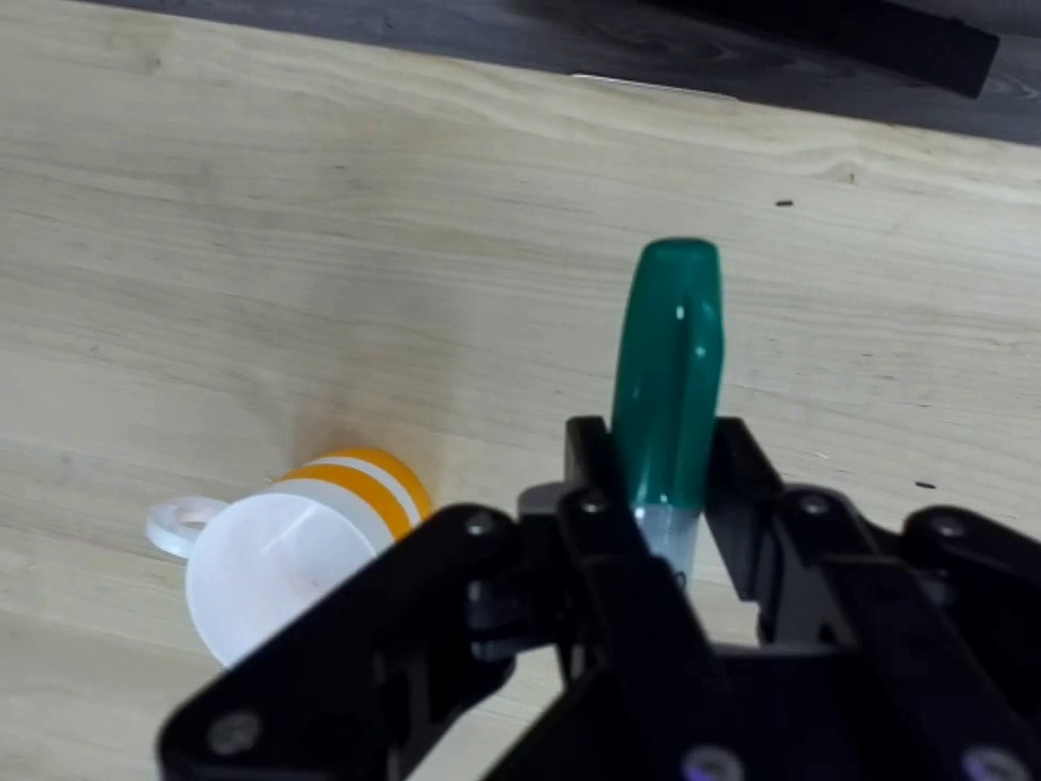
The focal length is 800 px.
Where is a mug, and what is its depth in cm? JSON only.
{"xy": [279, 563], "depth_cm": 27.6}
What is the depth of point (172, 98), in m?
0.33
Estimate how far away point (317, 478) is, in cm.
28.7
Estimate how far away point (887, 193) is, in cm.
30.5
